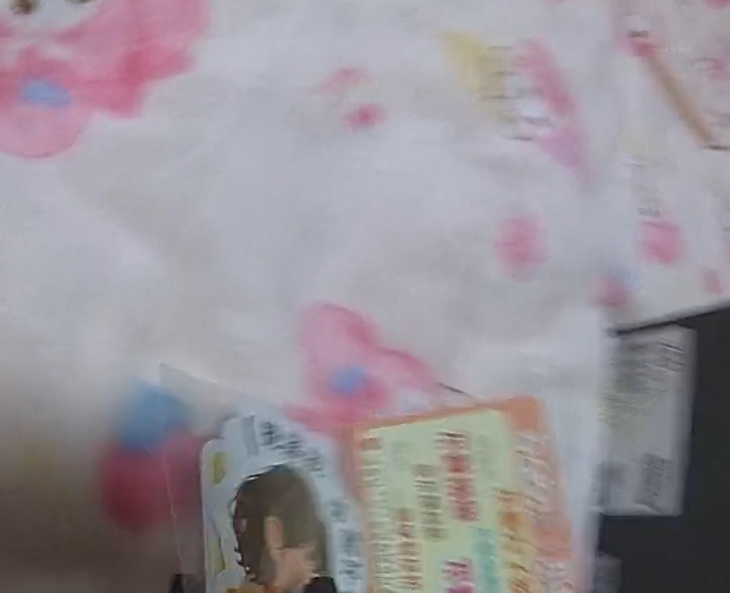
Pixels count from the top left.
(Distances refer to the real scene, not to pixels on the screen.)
Could you work out the distance between pixel x=567, y=478 and pixel x=708, y=103? Spell it out.

Fifty-nine centimetres.

depth of the box @ x=713, y=507
Spell it out.

Twenty-two centimetres.

how much deeper in the frame is pixel x=708, y=103 than pixel x=719, y=174
Spell it out.

Nine centimetres.

how far away is the box @ x=713, y=507 from pixel x=719, y=174
Spell it out.

Forty-two centimetres.

Which of the two, pixel x=117, y=233 or pixel x=595, y=280, is further from the camera?

Pixel x=595, y=280.

How far from the camera would you say pixel x=467, y=139 is? Spell it out.

Twenty-three centimetres.

What is the depth value of pixel x=567, y=478? Spell it out.

Twenty-three centimetres.

